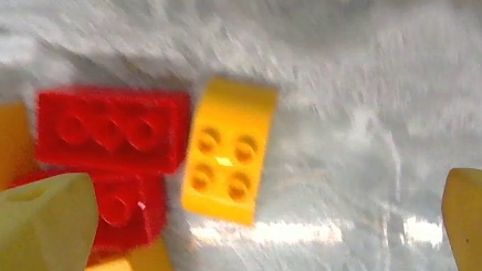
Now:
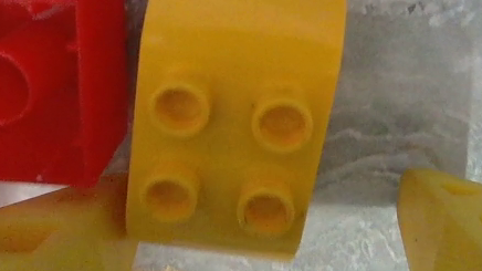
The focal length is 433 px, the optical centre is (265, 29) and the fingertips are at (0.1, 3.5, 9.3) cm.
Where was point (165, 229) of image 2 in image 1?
[198, 199]
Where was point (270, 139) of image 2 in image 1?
[240, 161]
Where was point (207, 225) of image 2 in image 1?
[214, 197]
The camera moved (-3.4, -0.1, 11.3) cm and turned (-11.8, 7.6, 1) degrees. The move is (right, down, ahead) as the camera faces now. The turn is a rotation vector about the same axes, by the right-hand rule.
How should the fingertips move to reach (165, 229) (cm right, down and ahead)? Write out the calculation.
Match in image 1: (198, 199)
Lens distortion: small
Corrected for the turn = (198, 199) rotated by (11.8, -7.6, -1) degrees = (145, 107)
Disparity in y = 107 − 229 = -122 px
Pixels from centre = 107 − 29 = 78 px
Depth = (focal length × move down − pixels from centre × move ahead) ÷ disparity = (433 × (-0.1) − 78 × 11.3) ÷ (-122) = (-43.3 − 881.4) ÷ (-122) = -924.7 ÷ (-122) = 7.6 cm
Right of the camera = (x − centre x) × depth ÷ focal length = (165 − 265) × 7.6 ÷ 433 = -1.8 cm
Down from the camera = (y − centre y) × depth ÷ focal length = (229 − 29) × 7.6 ÷ 433 = 3.5 cm
From the fingertips = (right, down, depth) − fingertips = (-1.8, 3.5, 7.6) − (0.1, 3.5, 9.3) = (-1.9, 0.0, -1.7) cm
Between the fingers? yes
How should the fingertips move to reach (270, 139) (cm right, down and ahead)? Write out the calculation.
Match in image 1: (240, 161)
Lens distortion: small
Corrected for the turn = (240, 161) rotated by (11.8, -7.6, -1) degrees = (185, 70)
Disparity in x = 185 − 270 = -85 px
Pixels from centre = 185 − 265 = -80 px
Depth = (focal length × move right − pixels from centre × move ahead) ÷ disparity = (433 × (-3.4) − (-80) × 11.3) ÷ (-85) = (-1472.2 − (-904)) ÷ (-85) = -568.2 ÷ (-85) = 6.7 cm
Right of the camera = (x − centre x) × depth ÷ focal length = (270 − 265) × 6.7 ÷ 433 = 0.1 cm
Down from the camera = (y − centre y) × depth ÷ focal length = (139 − 29) × 6.7 ÷ 433 = 1.7 cm
From the fingertips = (right, down, depth) − fingertips = (0.1, 1.7, 6.7) − (0.1, 3.5, 9.3) = (0.0, -1.8, -2.6) cm
Between the fingers? no
